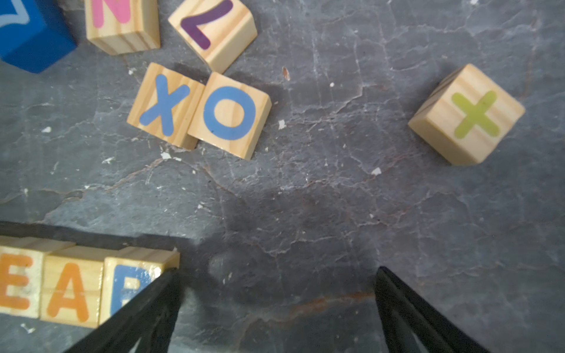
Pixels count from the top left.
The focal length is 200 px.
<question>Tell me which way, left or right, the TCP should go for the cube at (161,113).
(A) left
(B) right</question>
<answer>A</answer>
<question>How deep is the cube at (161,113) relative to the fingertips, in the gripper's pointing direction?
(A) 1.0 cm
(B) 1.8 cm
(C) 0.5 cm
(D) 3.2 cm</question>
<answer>D</answer>
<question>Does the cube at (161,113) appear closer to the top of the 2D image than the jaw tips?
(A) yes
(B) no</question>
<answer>A</answer>
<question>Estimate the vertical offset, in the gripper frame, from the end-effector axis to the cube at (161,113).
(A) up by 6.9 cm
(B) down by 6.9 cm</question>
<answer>A</answer>
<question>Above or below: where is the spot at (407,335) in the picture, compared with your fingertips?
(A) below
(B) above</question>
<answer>A</answer>
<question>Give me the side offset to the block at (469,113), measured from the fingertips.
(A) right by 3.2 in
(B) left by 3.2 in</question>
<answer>A</answer>
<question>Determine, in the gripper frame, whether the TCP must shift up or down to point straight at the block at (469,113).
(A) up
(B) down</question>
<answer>A</answer>
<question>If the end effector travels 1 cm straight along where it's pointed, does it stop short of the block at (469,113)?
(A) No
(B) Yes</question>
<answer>B</answer>
